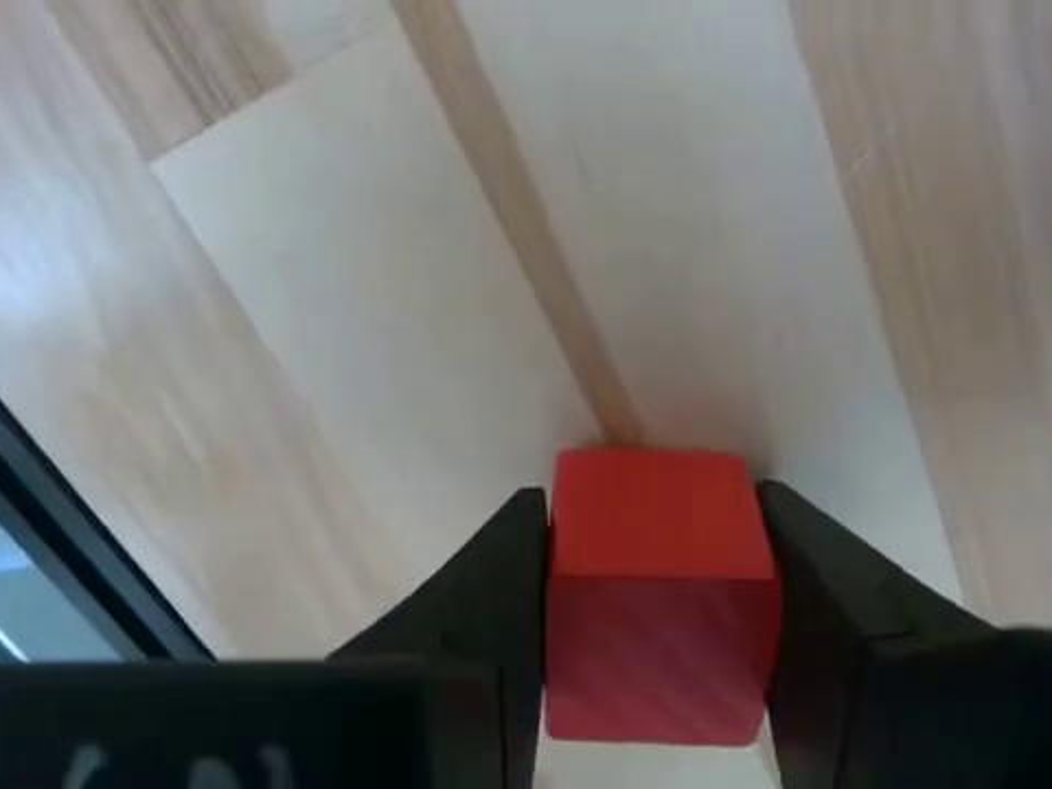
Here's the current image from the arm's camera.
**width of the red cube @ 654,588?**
Something like 2.6 cm.

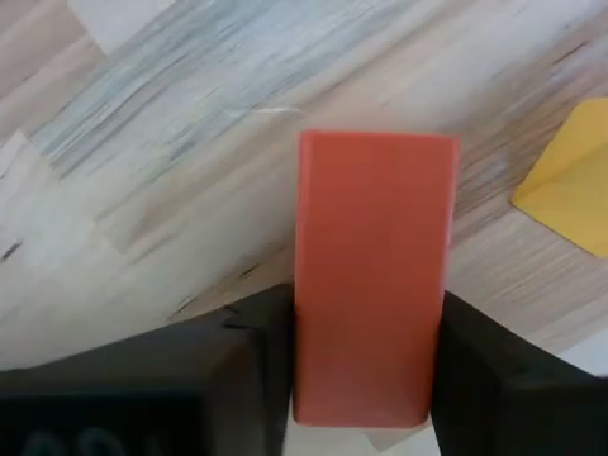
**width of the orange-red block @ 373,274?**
Something like 3.1 cm.

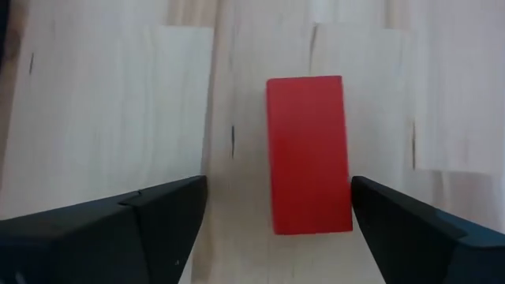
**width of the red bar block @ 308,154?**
Something like 2.8 cm.

